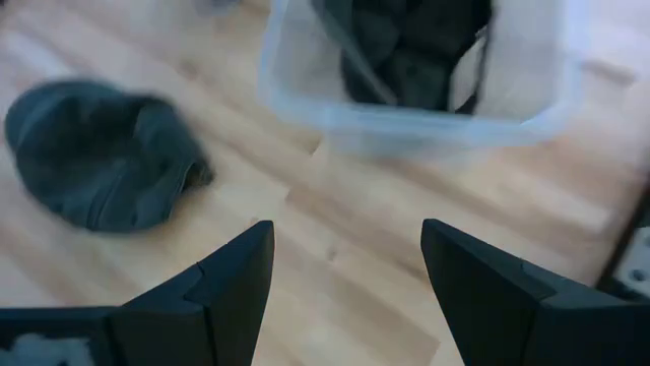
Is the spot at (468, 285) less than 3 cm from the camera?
no
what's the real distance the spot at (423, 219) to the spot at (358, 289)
approx. 9.2 cm
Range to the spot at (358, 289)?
approx. 31.7 cm
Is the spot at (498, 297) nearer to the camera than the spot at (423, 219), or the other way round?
the spot at (498, 297)
